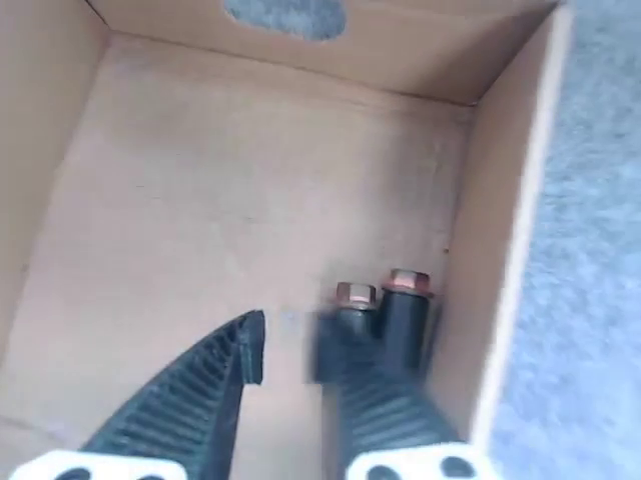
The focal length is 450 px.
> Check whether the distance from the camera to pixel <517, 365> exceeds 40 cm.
No
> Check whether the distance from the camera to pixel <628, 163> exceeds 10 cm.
Yes
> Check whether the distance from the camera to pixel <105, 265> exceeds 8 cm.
Yes
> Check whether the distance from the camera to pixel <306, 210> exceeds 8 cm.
Yes
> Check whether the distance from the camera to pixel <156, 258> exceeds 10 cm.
Yes
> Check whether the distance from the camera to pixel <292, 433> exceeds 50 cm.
No
